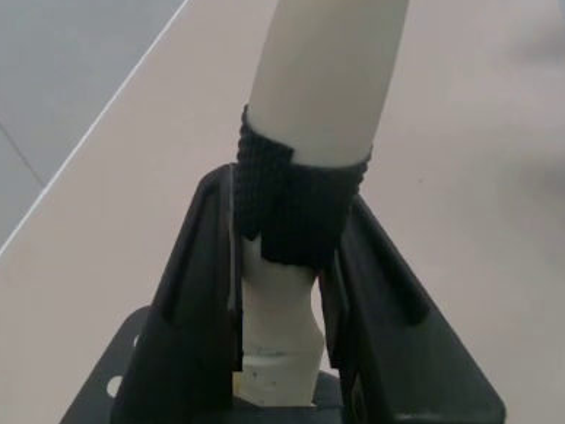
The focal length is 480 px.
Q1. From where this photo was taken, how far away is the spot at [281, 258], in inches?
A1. 3.3 inches

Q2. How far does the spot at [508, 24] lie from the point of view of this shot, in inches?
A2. 27.4 inches

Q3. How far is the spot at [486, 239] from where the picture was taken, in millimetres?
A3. 444 millimetres

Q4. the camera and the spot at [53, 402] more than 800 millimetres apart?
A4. no

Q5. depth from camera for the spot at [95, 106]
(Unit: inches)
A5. 25.6 inches

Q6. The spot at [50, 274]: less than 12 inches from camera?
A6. no

